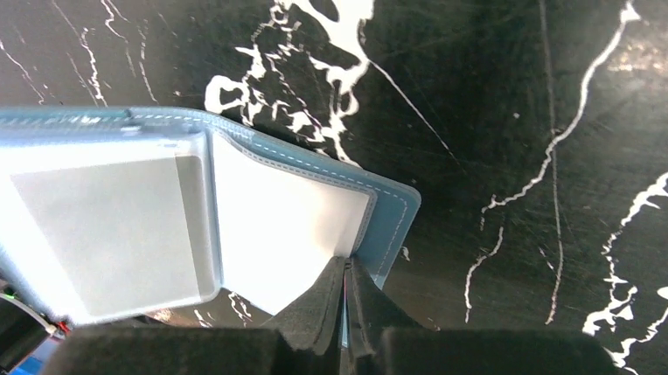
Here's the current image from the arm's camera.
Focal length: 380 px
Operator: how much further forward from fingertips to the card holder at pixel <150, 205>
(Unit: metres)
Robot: 0.010 metres
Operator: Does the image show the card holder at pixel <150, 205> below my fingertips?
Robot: No
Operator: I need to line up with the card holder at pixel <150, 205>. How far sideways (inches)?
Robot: Left 2.7 inches
